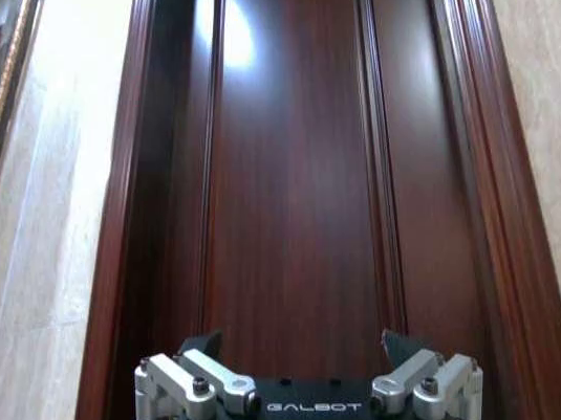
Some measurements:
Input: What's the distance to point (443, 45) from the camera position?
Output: Looks like 58.0 centimeters.
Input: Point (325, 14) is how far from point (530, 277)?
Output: Roughly 60.5 centimeters in a straight line.
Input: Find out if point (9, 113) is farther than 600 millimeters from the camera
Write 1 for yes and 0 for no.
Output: 1
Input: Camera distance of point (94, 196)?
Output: It's about 86.7 centimeters away.
